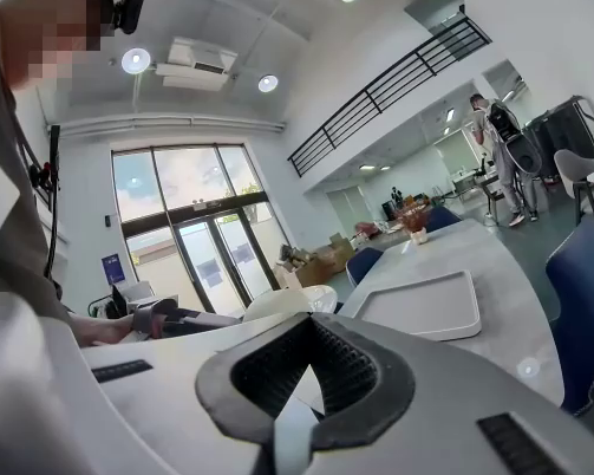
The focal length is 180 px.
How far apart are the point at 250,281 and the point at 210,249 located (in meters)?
1.13

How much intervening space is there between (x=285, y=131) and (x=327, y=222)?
10.613ft

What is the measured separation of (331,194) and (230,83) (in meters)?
4.58

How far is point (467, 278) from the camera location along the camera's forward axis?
40.3 cm

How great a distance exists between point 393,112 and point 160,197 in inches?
207.09

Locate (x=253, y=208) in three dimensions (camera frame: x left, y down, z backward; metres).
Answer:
(1.135, -0.741, -4.538)

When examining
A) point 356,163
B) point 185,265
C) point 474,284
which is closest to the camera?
point 474,284

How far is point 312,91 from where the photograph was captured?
4030 millimetres

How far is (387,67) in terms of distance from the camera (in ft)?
8.69

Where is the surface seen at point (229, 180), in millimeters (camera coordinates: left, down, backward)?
(1739, -1447, -4327)

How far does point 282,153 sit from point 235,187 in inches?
76.91

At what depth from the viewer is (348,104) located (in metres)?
3.58

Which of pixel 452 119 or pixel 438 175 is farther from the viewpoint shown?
pixel 438 175

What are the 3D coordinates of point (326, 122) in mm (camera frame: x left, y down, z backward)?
(-741, -3024, -4117)

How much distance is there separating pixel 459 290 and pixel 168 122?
5.07 m

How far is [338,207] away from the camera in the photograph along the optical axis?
6104 mm

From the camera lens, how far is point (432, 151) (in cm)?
480.8

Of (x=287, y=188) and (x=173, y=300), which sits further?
(x=287, y=188)

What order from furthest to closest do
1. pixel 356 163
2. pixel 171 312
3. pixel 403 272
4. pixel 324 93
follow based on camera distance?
pixel 356 163 → pixel 324 93 → pixel 403 272 → pixel 171 312

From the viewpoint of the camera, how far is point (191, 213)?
3.51m

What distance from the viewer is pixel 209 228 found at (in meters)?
3.71

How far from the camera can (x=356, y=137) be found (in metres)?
3.82

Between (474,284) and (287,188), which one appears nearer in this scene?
(474,284)
